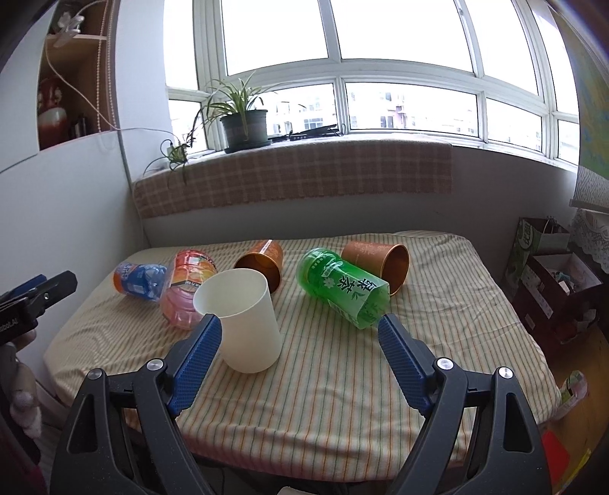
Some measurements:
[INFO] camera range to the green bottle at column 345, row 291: 261mm
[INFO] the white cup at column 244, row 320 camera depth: 189mm
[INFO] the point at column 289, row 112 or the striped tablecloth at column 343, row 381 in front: the striped tablecloth at column 343, row 381
